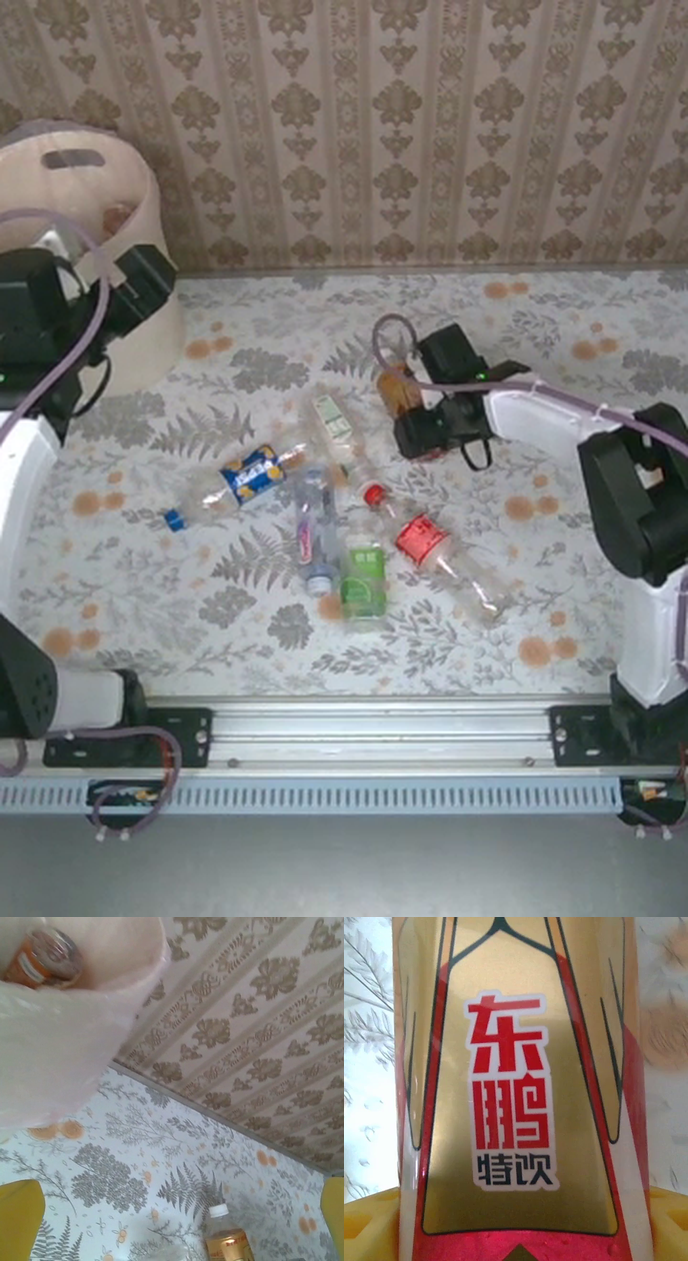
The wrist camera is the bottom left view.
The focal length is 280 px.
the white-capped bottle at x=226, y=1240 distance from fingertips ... 36.9 cm
